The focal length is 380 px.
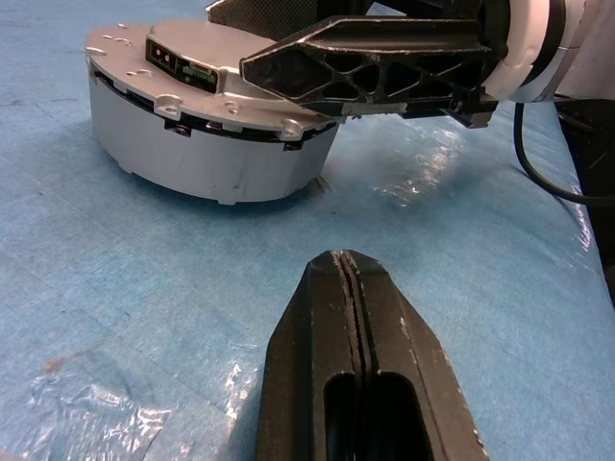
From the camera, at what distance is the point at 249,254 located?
0.405 feet

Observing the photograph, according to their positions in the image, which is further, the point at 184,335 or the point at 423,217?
the point at 423,217

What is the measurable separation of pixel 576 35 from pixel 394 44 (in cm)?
7.5

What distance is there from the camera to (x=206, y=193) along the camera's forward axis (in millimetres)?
124

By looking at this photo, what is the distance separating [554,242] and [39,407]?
21.8cm

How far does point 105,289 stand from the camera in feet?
0.325

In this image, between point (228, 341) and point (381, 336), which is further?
point (228, 341)

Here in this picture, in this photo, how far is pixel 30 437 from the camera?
7.1cm

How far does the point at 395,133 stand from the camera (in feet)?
0.811

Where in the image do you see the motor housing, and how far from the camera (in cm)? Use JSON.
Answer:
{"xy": [207, 158], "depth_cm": 11.6}

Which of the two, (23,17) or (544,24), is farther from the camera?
(23,17)

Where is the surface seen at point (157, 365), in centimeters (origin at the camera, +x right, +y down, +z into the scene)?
(-3.6, 3.1, 8.8)

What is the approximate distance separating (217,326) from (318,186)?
0.086m

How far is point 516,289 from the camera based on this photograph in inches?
5.98

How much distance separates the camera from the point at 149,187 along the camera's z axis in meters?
0.134

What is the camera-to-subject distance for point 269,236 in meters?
0.133

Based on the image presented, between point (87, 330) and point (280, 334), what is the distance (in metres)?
0.050

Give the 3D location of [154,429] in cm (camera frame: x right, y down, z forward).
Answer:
(-3.3, 4.1, 7.8)
